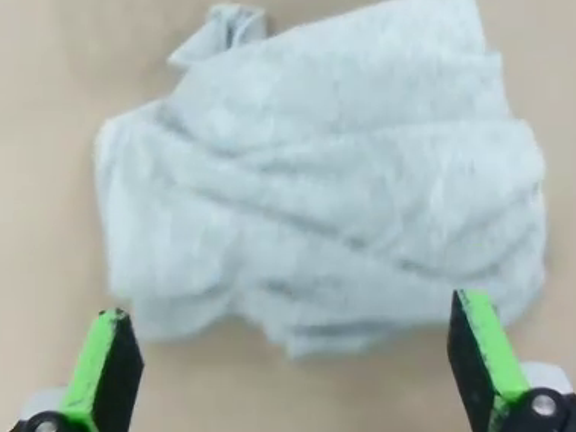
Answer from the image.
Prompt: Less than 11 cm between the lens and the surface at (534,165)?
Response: nope

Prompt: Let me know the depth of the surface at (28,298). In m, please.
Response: 0.302

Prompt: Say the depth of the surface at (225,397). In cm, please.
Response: 29.2

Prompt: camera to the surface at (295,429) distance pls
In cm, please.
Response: 28.9

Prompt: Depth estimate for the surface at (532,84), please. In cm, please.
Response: 26.3

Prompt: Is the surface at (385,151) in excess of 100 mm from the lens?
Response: yep

